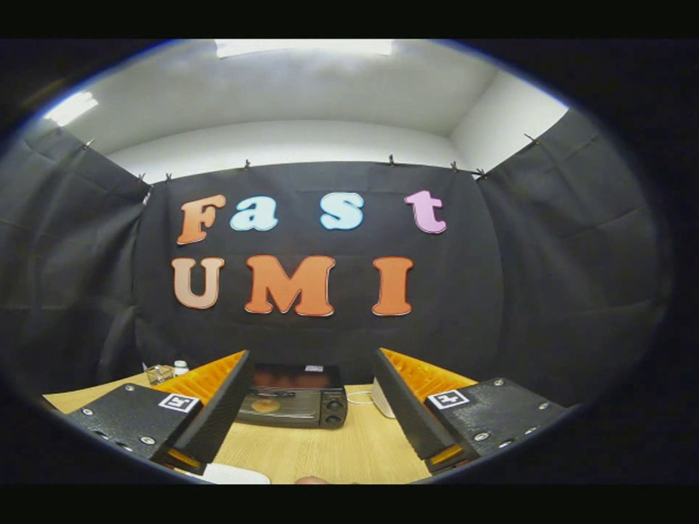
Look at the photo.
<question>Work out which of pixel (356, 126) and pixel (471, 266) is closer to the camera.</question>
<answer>pixel (471, 266)</answer>
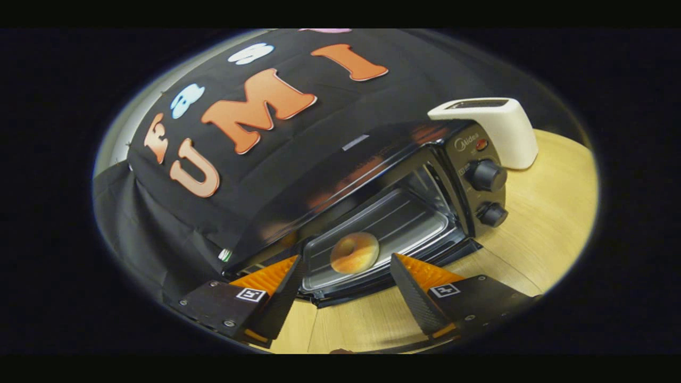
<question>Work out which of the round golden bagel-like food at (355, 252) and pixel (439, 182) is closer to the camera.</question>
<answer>pixel (439, 182)</answer>
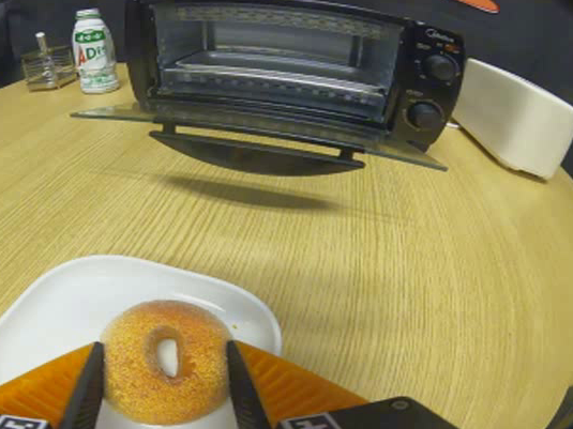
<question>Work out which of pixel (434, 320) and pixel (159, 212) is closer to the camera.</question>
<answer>pixel (434, 320)</answer>
